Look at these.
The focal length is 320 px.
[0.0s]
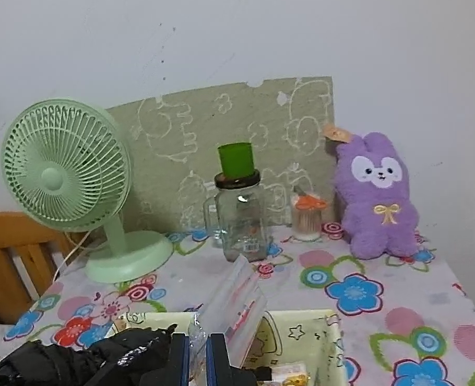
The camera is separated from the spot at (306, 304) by 399 mm.
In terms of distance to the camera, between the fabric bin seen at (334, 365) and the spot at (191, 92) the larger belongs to the spot at (191, 92).
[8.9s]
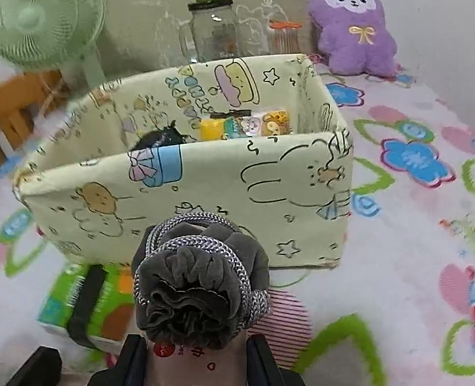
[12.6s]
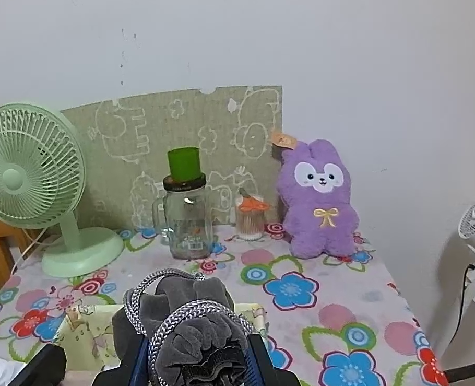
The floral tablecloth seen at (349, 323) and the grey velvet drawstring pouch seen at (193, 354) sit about 353 mm from each other.
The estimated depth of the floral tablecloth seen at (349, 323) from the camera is 384 mm.
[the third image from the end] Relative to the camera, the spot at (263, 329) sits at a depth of 250 mm.
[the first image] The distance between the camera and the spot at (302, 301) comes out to 408 mm.
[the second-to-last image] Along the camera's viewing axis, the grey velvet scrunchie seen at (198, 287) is 95 mm out.
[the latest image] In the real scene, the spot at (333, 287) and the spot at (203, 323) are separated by 407 mm, point to point.
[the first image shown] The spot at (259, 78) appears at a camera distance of 563 mm.
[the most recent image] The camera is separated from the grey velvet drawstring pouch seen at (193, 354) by 95 mm.
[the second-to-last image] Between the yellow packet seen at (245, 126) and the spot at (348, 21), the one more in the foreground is the yellow packet seen at (245, 126).
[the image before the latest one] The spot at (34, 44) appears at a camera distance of 385 mm.
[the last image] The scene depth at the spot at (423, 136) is 622 mm.
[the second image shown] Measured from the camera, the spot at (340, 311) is 179 mm away.
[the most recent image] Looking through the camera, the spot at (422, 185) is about 660 mm away.
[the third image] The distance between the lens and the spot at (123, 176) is 646 mm.
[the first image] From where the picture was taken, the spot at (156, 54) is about 560 mm away.
